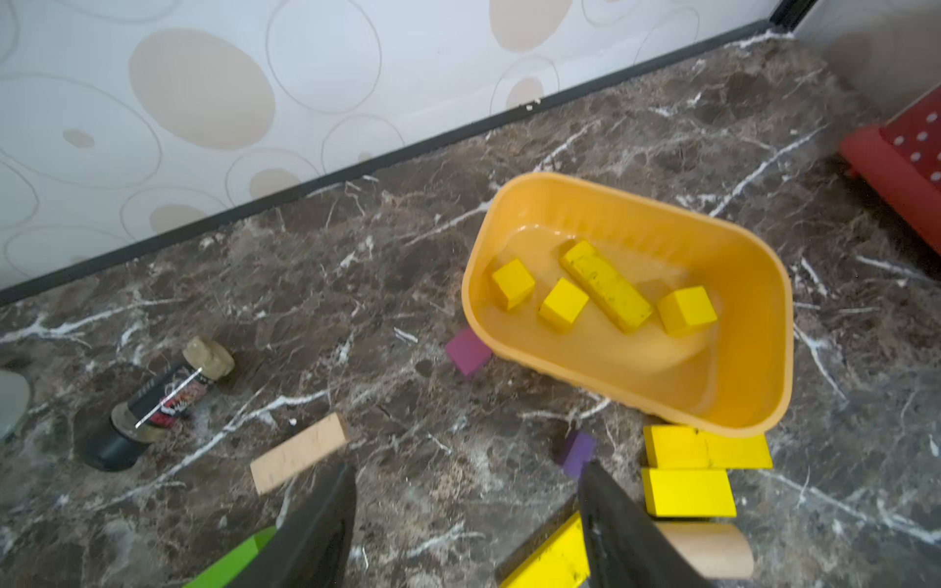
Which way do you tap the yellow cube at (687, 313), right or left in this view, to open the gap between it and the magenta cube at (468, 352)?
a. right
b. left
Answer: a
Which would a vertical shutter slit moving right-to-left across the frame expose last, the yellow cube at (687, 313) or the magenta cube at (468, 352)?
a. the magenta cube
b. the yellow cube
Answer: a
